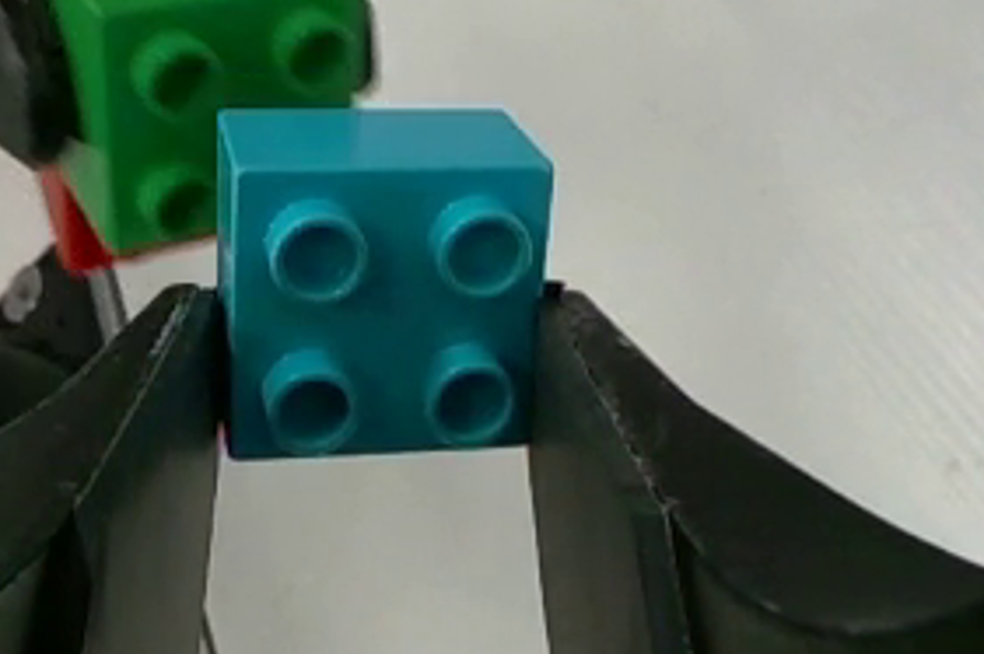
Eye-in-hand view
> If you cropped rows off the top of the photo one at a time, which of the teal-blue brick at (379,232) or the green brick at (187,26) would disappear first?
the green brick
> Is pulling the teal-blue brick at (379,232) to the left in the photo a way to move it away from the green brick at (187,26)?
no
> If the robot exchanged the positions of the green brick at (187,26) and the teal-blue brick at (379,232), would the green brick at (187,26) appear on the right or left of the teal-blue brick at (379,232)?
right
